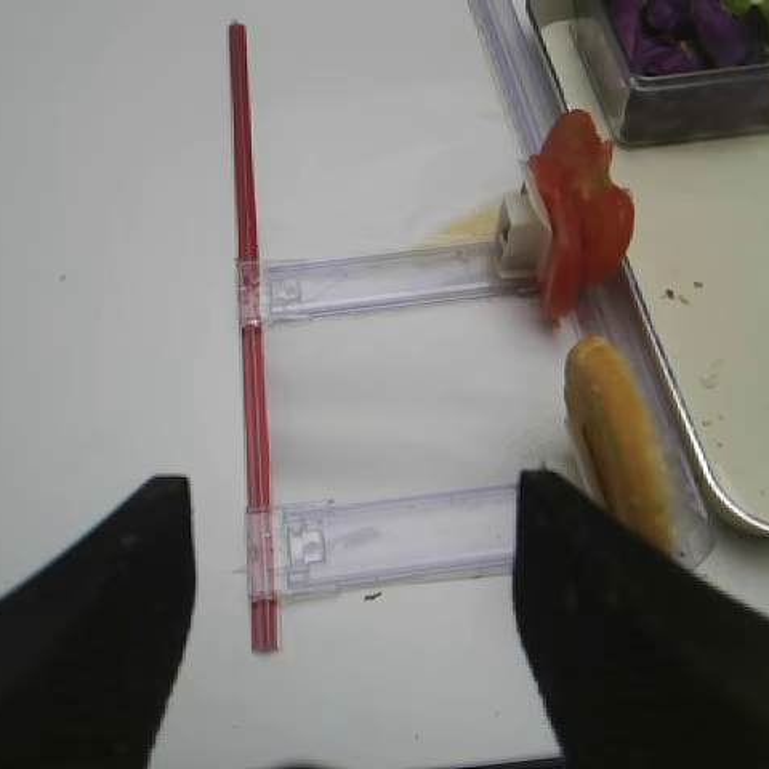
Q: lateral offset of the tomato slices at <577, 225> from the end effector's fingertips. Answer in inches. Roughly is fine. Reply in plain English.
Lining my fingers up with the tomato slices at <577, 225> takes a sideways move of 4in to the right.
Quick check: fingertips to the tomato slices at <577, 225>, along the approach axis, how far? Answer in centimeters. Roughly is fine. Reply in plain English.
Counting only the direction the gripper points, the tomato slices at <577, 225> is ahead of the jaw tips by 25cm.
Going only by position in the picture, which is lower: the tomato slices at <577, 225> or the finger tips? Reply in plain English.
In the picture, the finger tips appear lower than the tomato slices at <577, 225>.
